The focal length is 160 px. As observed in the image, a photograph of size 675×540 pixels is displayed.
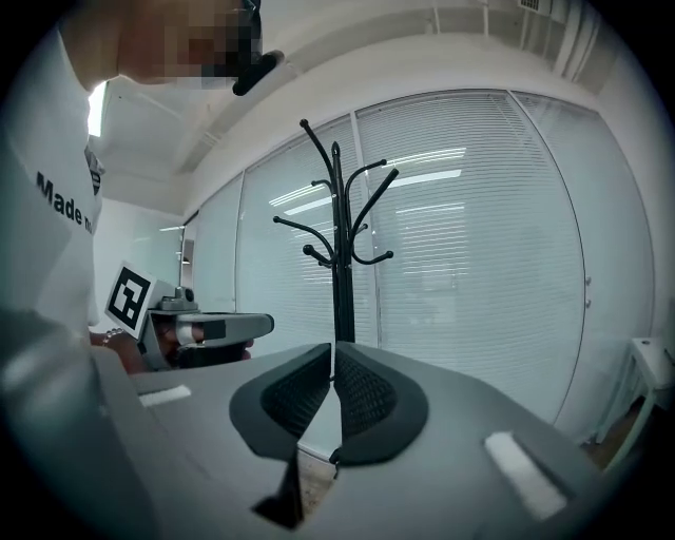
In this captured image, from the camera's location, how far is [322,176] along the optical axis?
3.188 feet

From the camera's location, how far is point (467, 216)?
0.587 meters

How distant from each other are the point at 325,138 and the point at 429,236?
1025 mm

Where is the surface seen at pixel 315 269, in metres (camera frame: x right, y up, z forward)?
(-0.129, -0.010, 0.925)

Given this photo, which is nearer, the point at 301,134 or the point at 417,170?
the point at 417,170

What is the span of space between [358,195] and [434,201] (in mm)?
409

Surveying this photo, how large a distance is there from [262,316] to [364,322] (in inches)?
26.12

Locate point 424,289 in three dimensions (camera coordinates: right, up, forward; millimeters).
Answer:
(387, -97, 657)

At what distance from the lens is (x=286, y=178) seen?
44.06 inches

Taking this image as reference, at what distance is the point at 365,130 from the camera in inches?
33.71

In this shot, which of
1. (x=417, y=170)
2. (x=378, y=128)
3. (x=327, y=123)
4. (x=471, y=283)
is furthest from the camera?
(x=327, y=123)

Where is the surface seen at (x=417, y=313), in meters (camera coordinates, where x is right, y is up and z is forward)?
(0.357, -0.208, 0.661)

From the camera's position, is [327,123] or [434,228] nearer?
[434,228]

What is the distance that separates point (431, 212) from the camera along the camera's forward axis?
0.664m

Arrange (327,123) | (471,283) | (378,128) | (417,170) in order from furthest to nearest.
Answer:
(327,123)
(378,128)
(417,170)
(471,283)

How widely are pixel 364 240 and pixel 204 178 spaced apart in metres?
3.020

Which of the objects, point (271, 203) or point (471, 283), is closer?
point (471, 283)

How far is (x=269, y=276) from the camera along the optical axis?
109.4 centimetres

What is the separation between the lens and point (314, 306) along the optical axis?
91.0cm

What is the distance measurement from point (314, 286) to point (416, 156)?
928 millimetres

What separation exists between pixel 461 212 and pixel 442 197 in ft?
0.372

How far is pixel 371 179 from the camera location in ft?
2.663

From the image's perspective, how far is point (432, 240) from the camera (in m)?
0.657
